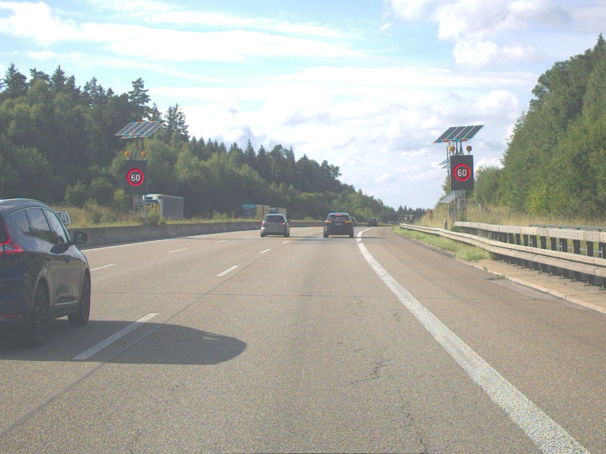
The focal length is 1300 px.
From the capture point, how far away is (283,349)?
48.0 feet

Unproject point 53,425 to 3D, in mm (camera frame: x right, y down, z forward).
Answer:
(-1754, 1388, 9175)

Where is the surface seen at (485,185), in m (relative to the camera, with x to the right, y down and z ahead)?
(10.83, -2.43, 76.88)

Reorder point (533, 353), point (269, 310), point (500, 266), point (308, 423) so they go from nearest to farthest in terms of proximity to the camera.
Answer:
point (308, 423), point (533, 353), point (269, 310), point (500, 266)

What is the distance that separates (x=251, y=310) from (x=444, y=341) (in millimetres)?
5195

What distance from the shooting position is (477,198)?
3058 inches

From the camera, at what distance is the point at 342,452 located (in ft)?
27.4

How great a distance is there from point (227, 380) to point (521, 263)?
24439 millimetres

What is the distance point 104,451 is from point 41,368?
4.58m

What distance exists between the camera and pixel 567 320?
1882 centimetres

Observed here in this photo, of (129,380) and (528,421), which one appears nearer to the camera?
(528,421)

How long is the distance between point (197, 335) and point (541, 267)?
18.0m

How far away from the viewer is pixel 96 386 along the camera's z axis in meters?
11.2

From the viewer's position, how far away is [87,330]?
16.6m

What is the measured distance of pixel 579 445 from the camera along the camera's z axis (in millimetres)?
8628

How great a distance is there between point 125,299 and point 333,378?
11.1 meters

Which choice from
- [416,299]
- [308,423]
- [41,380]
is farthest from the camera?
[416,299]

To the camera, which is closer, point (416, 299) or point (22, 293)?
point (22, 293)

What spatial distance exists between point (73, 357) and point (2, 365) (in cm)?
107

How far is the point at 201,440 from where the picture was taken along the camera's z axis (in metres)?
8.70

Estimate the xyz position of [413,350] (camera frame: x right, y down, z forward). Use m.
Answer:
(1.24, 1.38, 14.49)

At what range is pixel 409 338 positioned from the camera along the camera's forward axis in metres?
15.9

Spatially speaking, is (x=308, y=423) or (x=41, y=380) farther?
(x=41, y=380)
